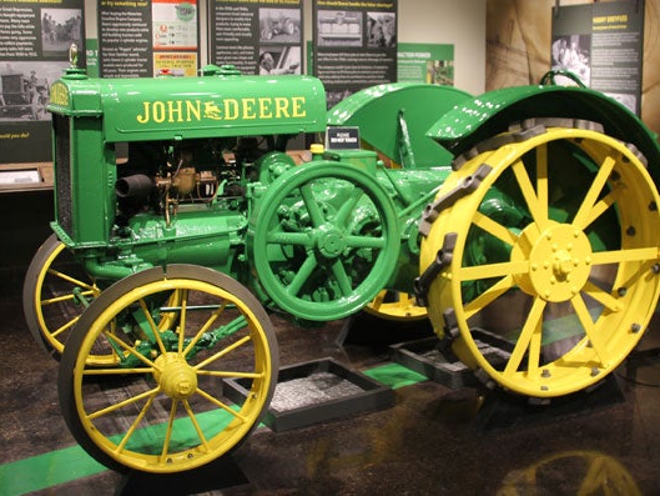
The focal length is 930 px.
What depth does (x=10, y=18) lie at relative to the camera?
20.8ft

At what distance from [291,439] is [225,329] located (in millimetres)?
498

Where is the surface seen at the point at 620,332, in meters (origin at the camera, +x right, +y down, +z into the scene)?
(1.24, 0.36, 3.97)

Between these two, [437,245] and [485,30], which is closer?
[437,245]

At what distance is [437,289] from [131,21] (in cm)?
388

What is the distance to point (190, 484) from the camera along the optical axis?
3.25m

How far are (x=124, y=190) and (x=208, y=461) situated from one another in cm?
107

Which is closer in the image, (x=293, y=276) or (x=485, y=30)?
(x=293, y=276)

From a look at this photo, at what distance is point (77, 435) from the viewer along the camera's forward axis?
308 cm

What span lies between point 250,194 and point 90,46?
3886 mm

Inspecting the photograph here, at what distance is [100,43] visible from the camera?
21.2 ft

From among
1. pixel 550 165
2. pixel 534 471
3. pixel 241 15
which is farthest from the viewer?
pixel 241 15

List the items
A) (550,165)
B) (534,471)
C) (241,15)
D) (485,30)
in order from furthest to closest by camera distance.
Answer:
(485,30)
(241,15)
(550,165)
(534,471)

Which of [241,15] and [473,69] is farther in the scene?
[473,69]

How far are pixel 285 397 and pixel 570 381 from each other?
3.89 ft

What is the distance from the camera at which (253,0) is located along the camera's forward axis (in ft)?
22.1

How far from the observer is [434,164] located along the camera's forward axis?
15.7 ft

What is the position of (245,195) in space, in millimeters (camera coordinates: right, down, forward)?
(-349, -216, 3844)

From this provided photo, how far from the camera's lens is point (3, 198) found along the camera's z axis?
21.8ft

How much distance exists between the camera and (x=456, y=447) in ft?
11.5

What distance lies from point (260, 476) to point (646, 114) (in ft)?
14.2

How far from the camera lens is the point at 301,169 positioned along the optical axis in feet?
11.3

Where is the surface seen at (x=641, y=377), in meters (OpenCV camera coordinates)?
(1.42, 0.59, 4.24)
